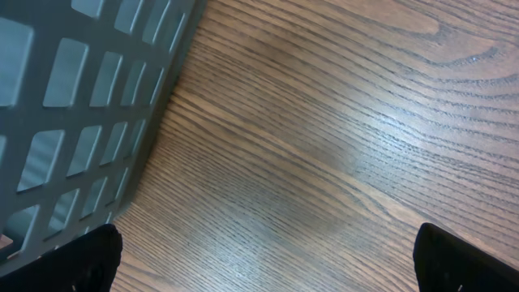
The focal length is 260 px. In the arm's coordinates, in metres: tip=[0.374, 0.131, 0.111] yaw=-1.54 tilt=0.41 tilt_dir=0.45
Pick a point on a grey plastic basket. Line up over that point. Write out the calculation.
Grey plastic basket: at (92, 52)
Going straight down, the gripper lands at: (285, 177)
Offset right in the picture ≈ -0.072 m
Offset up in the picture ≈ 0.071 m
Picture right, in the arm's axes = (cos(yaw), sin(yaw)) = (cos(-1.54), sin(-1.54)) = (0.031, -1.000)
Picture up, in the arm's axes = (-sin(yaw), cos(yaw)) = (1.000, 0.031)
Move = offset right × picture right + offset up × picture up = -0.072 × (0.031, -1.000) + 0.071 × (1.000, 0.031) = (0.069, 0.074) m
Target = tip + move = (0.374, 0.131) + (0.069, 0.074) = (0.443, 0.205) m
Length of the move = √(0.069² + 0.074²) = 0.101 m
Lined up before the move (within 0.02 m)? 0.101 ≥ 0.02, so no
